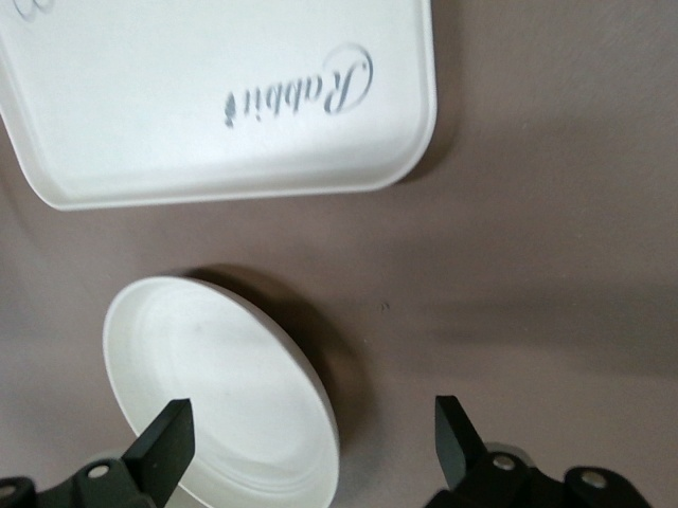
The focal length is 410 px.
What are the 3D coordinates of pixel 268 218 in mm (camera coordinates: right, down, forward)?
(-42, -21, 234)

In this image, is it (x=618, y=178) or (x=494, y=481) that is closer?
(x=494, y=481)

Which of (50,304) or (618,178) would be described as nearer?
(618,178)

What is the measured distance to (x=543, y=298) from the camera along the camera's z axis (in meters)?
0.18

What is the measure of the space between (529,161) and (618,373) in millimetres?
102

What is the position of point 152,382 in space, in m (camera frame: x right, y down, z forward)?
(-0.151, 0.101, 0.325)

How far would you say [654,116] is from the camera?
144 millimetres

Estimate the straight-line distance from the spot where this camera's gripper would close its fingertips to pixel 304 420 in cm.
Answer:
11.8

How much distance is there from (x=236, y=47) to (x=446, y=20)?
103 millimetres

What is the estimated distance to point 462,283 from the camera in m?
0.20

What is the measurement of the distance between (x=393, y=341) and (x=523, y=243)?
0.283ft

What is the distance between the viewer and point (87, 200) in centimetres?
29.8

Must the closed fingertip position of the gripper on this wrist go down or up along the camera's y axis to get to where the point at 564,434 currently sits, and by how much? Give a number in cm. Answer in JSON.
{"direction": "down", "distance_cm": 2.8}

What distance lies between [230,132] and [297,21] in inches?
2.64

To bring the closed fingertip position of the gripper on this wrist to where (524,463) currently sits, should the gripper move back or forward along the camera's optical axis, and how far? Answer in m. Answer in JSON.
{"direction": "back", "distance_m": 0.060}

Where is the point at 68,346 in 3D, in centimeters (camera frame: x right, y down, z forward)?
(-26.2, 8.7, 38.9)

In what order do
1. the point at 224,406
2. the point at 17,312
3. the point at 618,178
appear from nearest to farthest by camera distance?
the point at 618,178 < the point at 224,406 < the point at 17,312

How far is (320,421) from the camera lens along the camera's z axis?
0.26 m

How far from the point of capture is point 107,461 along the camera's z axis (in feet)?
0.36

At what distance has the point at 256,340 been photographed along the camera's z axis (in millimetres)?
263

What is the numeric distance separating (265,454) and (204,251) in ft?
0.52

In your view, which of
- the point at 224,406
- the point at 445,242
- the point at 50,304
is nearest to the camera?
the point at 445,242

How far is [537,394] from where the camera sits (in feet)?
0.65

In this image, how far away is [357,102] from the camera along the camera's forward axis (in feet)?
0.61

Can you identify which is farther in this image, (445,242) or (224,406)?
(224,406)

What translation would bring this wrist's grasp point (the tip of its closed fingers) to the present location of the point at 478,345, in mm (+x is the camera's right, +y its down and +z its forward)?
(79, -15, 40)

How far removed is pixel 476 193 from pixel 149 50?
194mm
